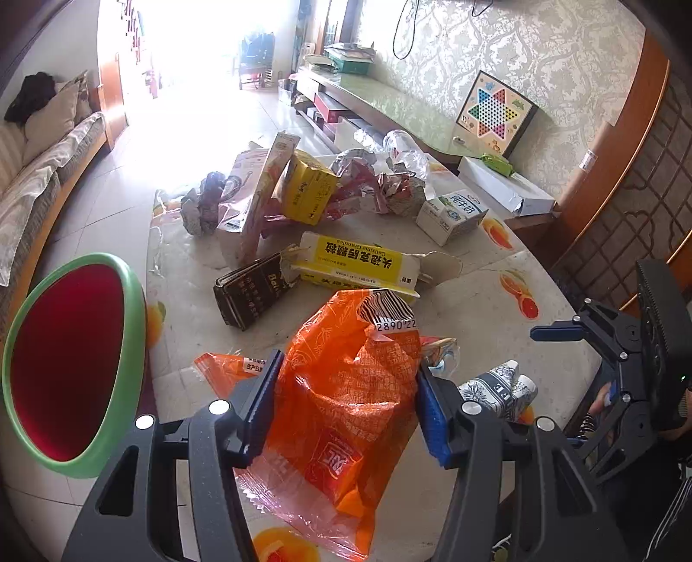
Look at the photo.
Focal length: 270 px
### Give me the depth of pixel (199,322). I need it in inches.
Close to 8.5 in.

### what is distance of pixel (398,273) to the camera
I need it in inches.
9.9 in from the camera.

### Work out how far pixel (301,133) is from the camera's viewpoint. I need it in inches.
58.3 in, roughly.

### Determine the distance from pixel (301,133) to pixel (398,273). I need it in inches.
It's about 63.8 in.

